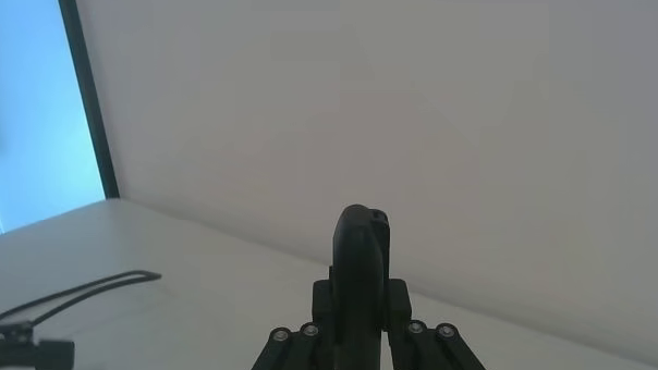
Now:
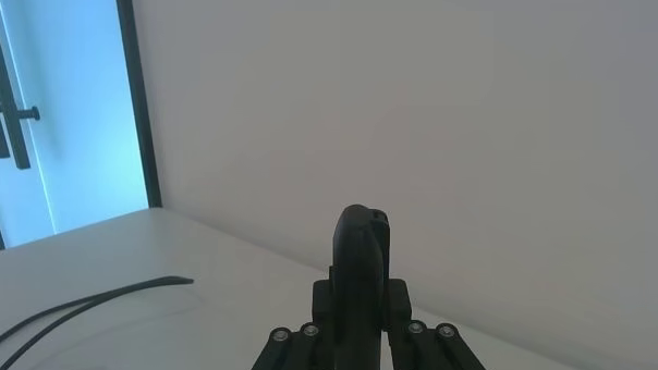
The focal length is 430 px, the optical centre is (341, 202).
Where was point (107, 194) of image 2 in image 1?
[58, 188]
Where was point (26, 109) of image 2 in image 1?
out of view
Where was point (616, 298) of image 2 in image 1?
[553, 265]
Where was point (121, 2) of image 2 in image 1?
out of view
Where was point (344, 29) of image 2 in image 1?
[297, 19]
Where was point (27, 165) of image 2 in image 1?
out of view
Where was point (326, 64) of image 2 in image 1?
[280, 54]
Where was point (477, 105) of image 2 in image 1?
[426, 92]
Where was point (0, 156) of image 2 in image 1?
out of view
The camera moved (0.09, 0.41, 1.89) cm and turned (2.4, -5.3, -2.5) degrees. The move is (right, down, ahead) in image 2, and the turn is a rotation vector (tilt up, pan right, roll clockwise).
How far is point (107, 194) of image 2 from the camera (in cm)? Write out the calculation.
Match in image 1: (58, 188)
Lens distortion: small
Without the rotation = (58, 188) rotated by (-2.4, 5.3, 2.5) degrees = (113, 195)
Disparity in x = 113 - 107 = 6 px, too small to triangulate
Depth by eye ≈ 103.0 cm
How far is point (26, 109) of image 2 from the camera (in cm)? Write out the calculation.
Match in image 1: out of view, so can't triangulate
Depth by eye ≈ 119.8 cm
